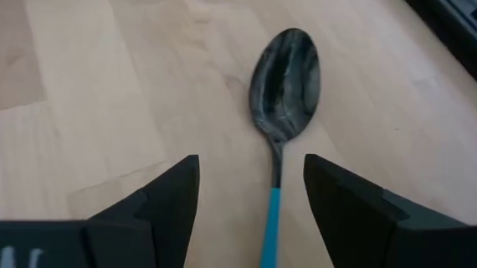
Measured at the fingertips, my distance to the spoon seen at <284, 79> is 5.3 centimetres.
